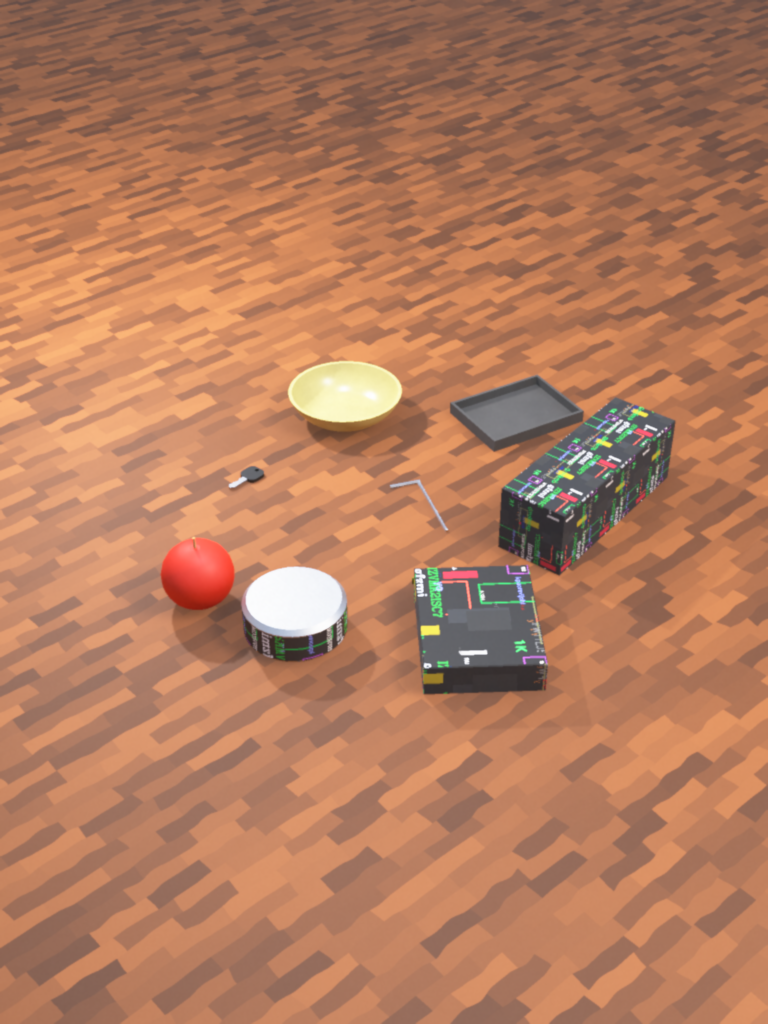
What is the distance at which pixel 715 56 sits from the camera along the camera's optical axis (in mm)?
2227

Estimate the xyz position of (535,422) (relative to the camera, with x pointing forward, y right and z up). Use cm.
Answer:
(137.5, 15.0, 8.9)

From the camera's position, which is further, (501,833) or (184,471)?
(184,471)

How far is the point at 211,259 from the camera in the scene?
166.7 cm

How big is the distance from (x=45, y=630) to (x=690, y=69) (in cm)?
151.5

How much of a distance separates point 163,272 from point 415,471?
50.2cm

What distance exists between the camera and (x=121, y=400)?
1417 mm

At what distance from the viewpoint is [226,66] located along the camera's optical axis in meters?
2.201

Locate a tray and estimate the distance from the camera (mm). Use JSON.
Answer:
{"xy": [516, 412], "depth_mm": 1390}

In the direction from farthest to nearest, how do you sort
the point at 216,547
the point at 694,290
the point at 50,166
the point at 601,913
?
the point at 50,166, the point at 694,290, the point at 216,547, the point at 601,913

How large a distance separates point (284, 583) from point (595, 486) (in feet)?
0.915

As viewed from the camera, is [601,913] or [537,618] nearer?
[601,913]

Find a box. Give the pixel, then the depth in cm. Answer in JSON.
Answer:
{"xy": [478, 630], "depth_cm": 109.2}

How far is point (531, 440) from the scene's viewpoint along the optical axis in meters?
1.355

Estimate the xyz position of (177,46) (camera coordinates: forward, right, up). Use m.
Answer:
(2.278, -0.340, 0.766)

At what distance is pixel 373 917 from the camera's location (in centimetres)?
91.2

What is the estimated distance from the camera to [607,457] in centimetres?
121.7

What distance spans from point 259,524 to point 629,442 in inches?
13.38

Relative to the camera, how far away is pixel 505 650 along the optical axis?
1.073m
